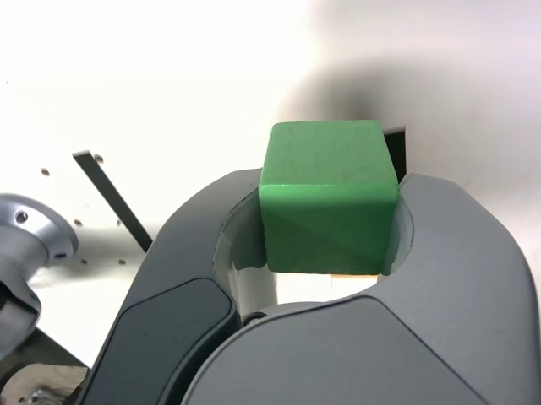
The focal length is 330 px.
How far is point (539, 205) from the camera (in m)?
0.29
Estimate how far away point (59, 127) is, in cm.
28.5
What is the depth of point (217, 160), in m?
0.29
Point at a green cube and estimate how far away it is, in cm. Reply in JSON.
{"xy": [330, 185], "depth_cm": 9.3}
